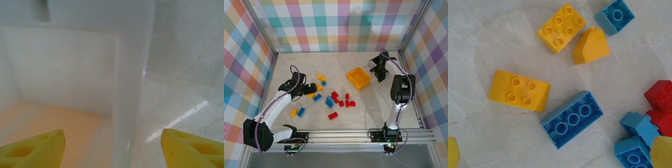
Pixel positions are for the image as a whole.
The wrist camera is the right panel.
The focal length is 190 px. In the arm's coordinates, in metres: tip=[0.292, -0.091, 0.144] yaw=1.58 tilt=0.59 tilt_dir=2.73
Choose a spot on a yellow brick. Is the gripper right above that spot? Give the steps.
Yellow brick: at (519, 90)
Going straight down, the gripper lands at: (523, 113)
Offset right in the image ≈ -0.007 m
Offset up in the image ≈ 0.027 m
Image right, in the arm's axes = (cos(yaw), sin(yaw)) = (cos(1.58), sin(1.58)) = (-0.009, 1.000)
Image up, in the arm's axes = (-sin(yaw), cos(yaw)) = (-1.000, -0.009)
Move = offset right × image right + offset up × image up = -0.007 × (-0.009, 1.000) + 0.027 × (-1.000, -0.009) = (-0.027, -0.007) m
Goal = tip + move = (0.292, -0.091) + (-0.027, -0.007) = (0.265, -0.098) m
Distance to move = √((-0.027)² + (-0.007)²) = 0.028 m
Lined up (within 0.02 m)? 0.028 ≥ 0.02, so no
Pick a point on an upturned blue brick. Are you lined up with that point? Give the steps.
Upturned blue brick: at (571, 118)
Going straight down, the gripper lands at: (523, 113)
Offset right in the image ≈ 0.051 m
Offset up in the image ≈ -0.005 m
Image right, in the arm's axes = (cos(yaw), sin(yaw)) = (cos(1.58), sin(1.58)) = (-0.009, 1.000)
Image up, in the arm's axes = (-sin(yaw), cos(yaw)) = (-1.000, -0.009)
Move = offset right × image right + offset up × image up = 0.051 × (-0.009, 1.000) + (-0.005) × (-1.000, -0.009) = (0.005, 0.051) m
Goal = tip + move = (0.292, -0.091) + (0.005, 0.051) = (0.297, -0.040) m
Distance to move = √(0.005² + 0.051²) = 0.051 m
Lined up (within 0.02 m)? 0.051 ≥ 0.02, so no
